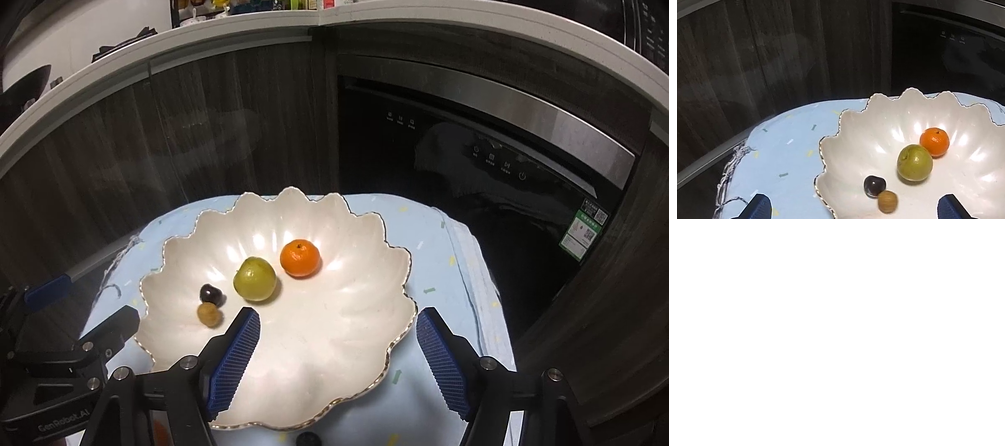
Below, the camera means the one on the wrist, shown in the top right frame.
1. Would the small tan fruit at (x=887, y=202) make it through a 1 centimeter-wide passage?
no
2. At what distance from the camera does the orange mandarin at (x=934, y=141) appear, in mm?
284 millimeters
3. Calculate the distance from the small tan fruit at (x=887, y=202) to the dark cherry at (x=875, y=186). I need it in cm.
3.0 centimeters
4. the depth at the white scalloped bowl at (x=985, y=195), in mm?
239 millimeters
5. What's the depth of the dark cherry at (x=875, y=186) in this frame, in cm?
25.2 centimeters
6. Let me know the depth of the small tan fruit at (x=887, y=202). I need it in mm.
229 millimeters
